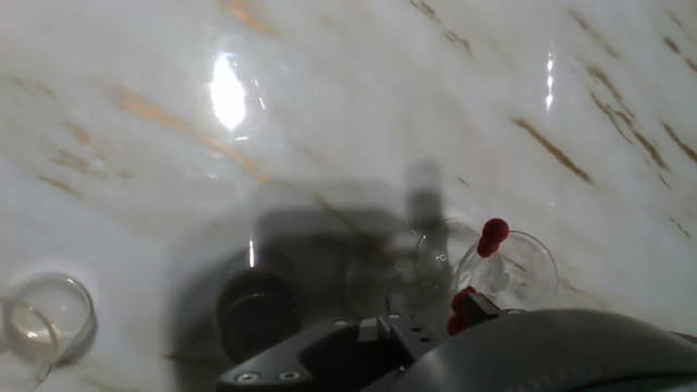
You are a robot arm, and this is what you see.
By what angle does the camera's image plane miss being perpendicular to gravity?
12°.
